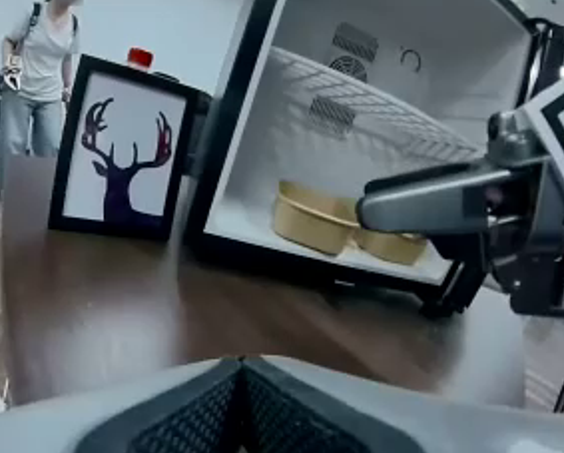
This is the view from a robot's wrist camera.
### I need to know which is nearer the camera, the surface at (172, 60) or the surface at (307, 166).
the surface at (307, 166)

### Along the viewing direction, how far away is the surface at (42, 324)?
176 mm

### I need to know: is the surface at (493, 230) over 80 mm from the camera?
yes

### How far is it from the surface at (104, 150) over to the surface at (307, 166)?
356 mm

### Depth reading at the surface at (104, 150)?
308 mm

